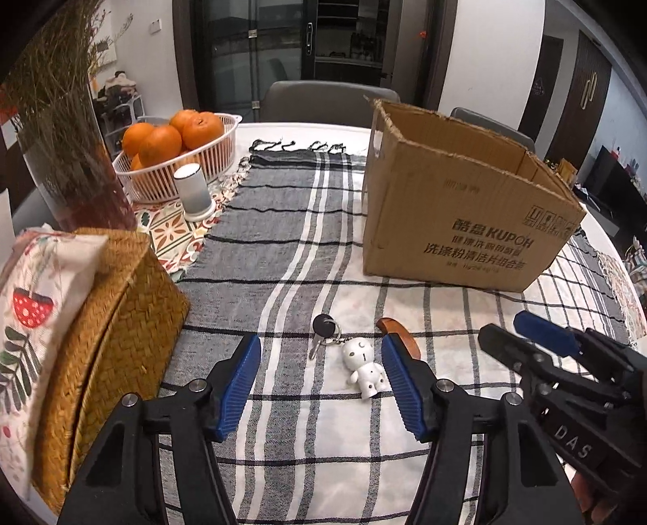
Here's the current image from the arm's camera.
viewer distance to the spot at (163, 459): 13.5 centimeters.
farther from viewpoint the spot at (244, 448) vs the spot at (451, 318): The spot at (451, 318).
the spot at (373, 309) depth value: 24.0 centimeters.
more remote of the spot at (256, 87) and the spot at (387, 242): The spot at (256, 87).
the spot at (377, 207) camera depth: 20.1 centimeters.
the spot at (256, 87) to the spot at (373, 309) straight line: 158.5 centimeters.
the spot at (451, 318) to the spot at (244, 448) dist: 23.4 centimeters.
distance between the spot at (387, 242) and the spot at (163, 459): 28.4 centimeters.
